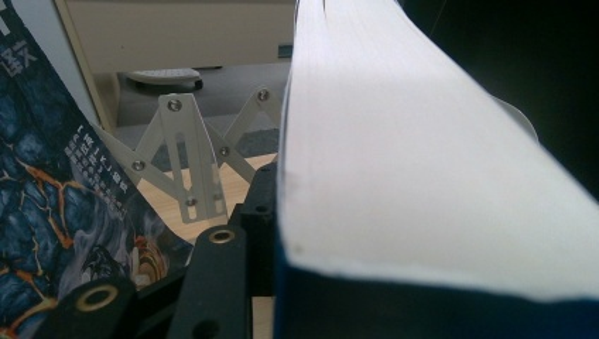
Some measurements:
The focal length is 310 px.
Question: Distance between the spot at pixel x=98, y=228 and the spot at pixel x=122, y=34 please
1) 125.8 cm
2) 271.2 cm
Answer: 1

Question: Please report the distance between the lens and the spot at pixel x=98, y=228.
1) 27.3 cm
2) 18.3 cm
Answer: 2

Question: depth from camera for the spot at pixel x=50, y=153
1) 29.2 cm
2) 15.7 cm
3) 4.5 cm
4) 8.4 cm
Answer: 2

